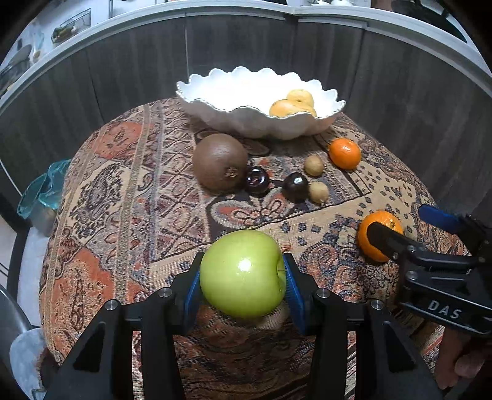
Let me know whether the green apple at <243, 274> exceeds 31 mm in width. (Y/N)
Y.
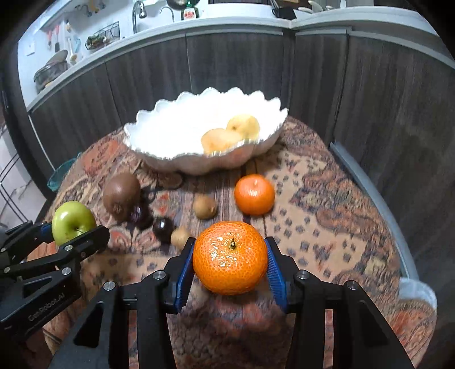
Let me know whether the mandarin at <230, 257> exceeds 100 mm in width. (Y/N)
N.
